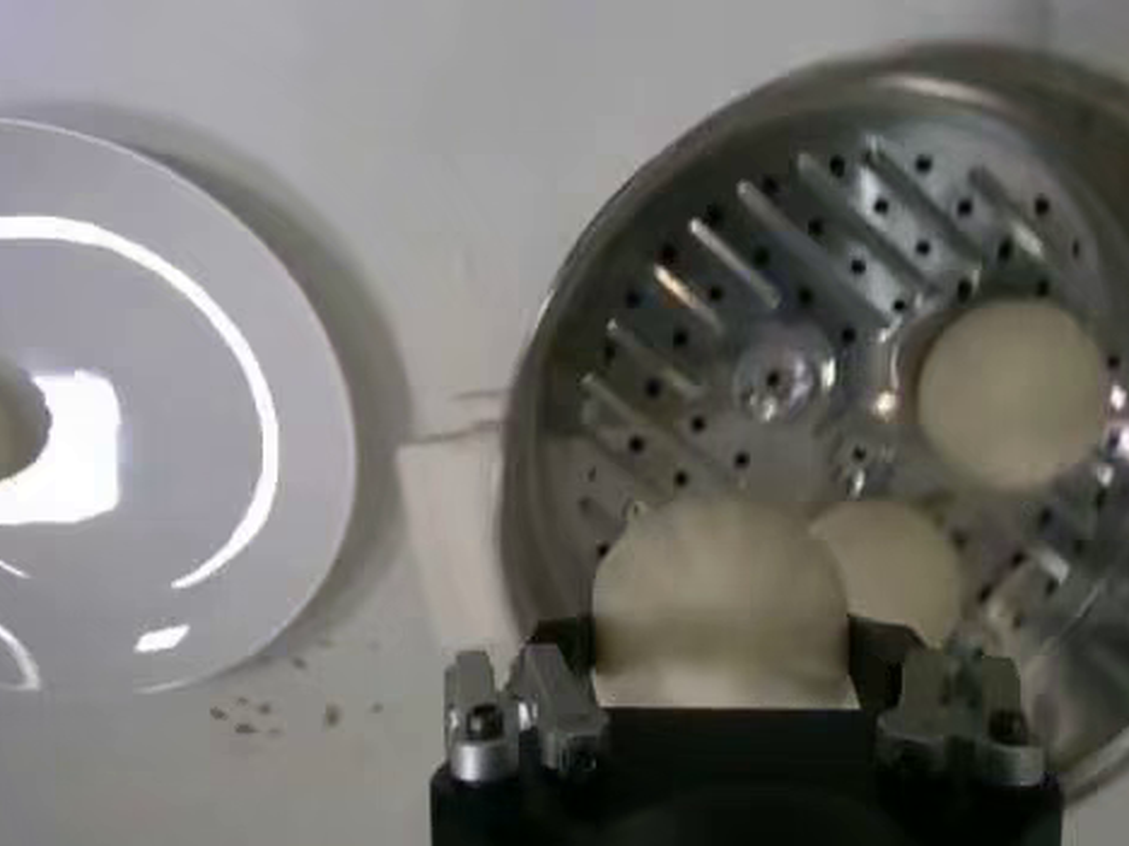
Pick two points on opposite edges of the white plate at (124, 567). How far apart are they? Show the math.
Actual size ≈ 31.1 cm
Edges: (127, 153), (127, 690)
Size in pixels = 690 - 153 = 537 px
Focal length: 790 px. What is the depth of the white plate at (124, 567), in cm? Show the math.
Depth = focal length · actual size / size in pixels = 790 · 31.1 / 537 = 45.8 cm
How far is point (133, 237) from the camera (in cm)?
41.3
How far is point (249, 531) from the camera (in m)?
0.461
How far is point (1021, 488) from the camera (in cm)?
32.5
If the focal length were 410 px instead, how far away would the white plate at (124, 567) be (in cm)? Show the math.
Depth = focal length · actual size / size in pixels = 410 · 31.1 / 537 = 23.7 cm
